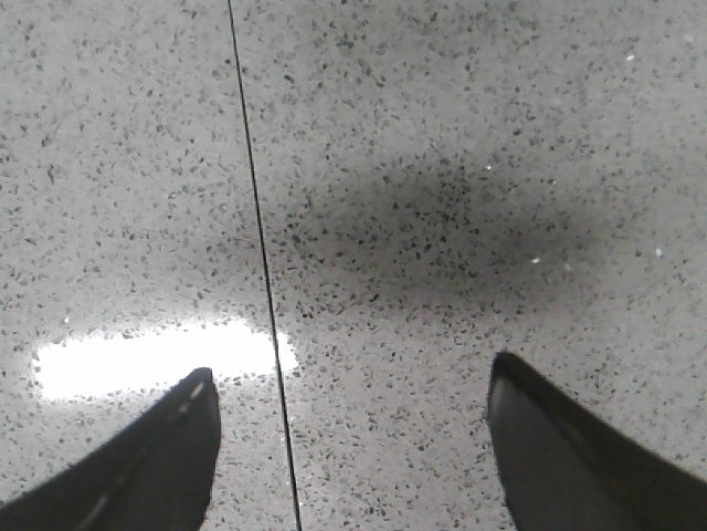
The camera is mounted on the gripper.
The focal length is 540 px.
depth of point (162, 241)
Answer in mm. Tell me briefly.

From where the picture was taken, point (162, 241) is about 217 mm away.

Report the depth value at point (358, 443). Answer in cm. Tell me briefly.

Measured from the camera, point (358, 443) is 22.9 cm away.

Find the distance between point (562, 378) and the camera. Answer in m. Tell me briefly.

Point (562, 378) appears at a camera distance of 0.232 m.

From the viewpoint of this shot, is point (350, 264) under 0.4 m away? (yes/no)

Yes.

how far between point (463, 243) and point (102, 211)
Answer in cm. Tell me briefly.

The estimated distance from point (102, 211) to point (463, 243) is 14.5 cm.

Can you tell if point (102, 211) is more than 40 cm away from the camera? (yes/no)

No.

